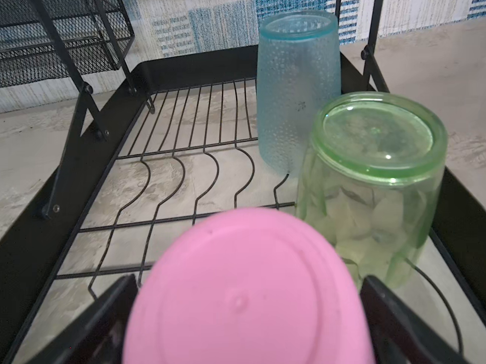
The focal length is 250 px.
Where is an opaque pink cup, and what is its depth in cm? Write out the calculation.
Position in the image: (247, 307)
Edges: (138, 293), (356, 293)
Span in the image = 356 - 138 = 218 px
True span ≈ 5.6 cm
Depth = focal length * true span / span in the image = 250 * 5.6 / 218 = 6.4 cm
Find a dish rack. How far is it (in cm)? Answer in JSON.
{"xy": [11, 287], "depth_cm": 15.9}
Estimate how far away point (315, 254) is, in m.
0.068
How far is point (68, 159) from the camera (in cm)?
21.3
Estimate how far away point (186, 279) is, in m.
0.068
